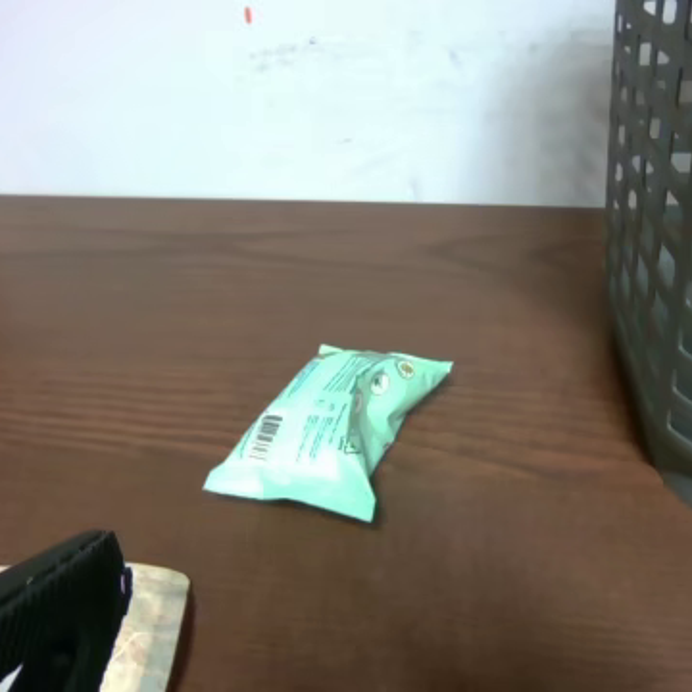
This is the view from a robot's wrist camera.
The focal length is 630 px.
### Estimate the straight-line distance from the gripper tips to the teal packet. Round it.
Around 20 centimetres.

